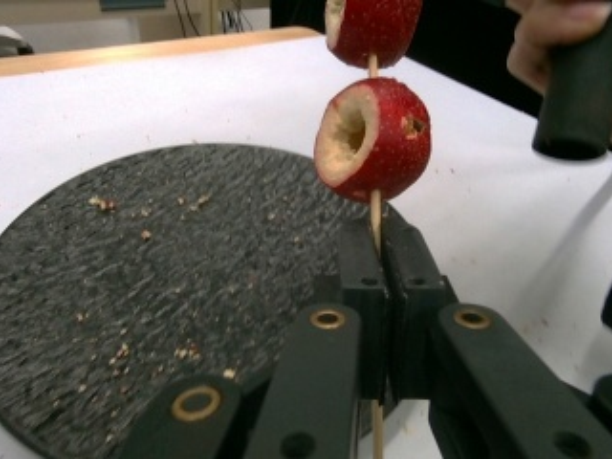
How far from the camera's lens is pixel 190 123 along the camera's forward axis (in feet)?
1.134

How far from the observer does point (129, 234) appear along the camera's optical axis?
8.93 inches

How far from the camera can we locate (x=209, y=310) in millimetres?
199

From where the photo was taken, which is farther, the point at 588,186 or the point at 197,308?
the point at 588,186

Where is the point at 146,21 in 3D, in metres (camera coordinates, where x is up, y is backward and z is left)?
(0.747, -1.524, 0.571)

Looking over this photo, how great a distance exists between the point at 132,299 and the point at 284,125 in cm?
21.5

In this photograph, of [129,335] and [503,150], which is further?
[503,150]

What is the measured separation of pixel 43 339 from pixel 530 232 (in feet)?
0.972

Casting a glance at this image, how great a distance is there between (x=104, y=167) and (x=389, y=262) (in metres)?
0.217

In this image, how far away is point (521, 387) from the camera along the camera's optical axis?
5.3 centimetres

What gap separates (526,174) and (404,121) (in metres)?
0.314

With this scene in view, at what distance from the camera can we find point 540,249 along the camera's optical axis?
0.277 m

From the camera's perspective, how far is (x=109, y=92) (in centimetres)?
36.6

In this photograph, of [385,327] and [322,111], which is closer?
[385,327]

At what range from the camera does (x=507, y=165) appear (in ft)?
1.186

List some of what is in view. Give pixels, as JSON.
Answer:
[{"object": "wooden skewer", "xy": [373, 217]}]

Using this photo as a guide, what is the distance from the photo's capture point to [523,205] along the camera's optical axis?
315 millimetres

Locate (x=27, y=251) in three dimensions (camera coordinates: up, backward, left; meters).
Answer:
(-0.010, -0.200, 0.129)
